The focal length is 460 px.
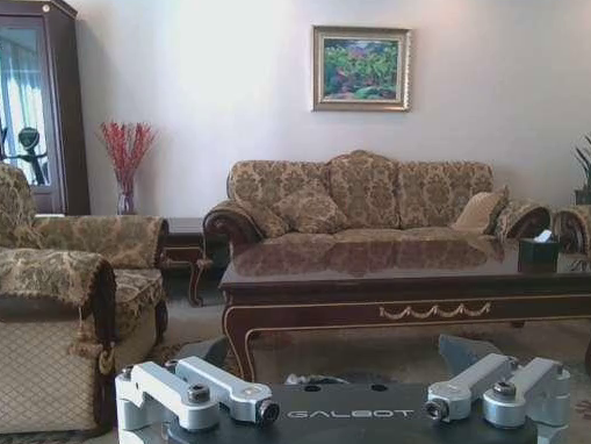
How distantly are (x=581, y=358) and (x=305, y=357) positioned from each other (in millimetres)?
1338

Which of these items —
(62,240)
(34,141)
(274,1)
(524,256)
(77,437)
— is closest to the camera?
(77,437)

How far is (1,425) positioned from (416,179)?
2.94 metres

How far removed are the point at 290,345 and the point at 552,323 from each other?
1520 millimetres

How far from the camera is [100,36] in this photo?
357.6 cm

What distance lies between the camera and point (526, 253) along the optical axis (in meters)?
2.03

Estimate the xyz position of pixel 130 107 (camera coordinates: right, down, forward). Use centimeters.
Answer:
(-128.4, -89.1, 365.3)

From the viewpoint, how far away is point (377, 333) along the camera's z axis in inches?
99.58

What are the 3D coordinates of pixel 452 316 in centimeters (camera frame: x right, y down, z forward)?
(63.2, 38.1, 180.7)

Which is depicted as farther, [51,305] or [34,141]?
[34,141]

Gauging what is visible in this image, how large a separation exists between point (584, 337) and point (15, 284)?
262.8cm

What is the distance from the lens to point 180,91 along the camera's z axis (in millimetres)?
3656

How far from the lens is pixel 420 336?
7.961 feet

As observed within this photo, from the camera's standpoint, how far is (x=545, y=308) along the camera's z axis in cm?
182.1

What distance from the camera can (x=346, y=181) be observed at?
11.508 feet

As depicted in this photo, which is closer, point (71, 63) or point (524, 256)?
point (524, 256)

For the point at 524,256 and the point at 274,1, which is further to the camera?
the point at 274,1

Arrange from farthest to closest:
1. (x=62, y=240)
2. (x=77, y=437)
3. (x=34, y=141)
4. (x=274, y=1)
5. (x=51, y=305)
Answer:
(x=274, y=1), (x=34, y=141), (x=62, y=240), (x=77, y=437), (x=51, y=305)

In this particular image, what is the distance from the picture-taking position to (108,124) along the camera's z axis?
3.42 meters

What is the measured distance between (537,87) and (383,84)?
1311 millimetres

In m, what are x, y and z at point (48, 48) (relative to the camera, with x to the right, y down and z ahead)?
(-1.661, -1.167, 3.168)

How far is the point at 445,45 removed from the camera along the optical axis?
3712 mm

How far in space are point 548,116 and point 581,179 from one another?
62.7 cm
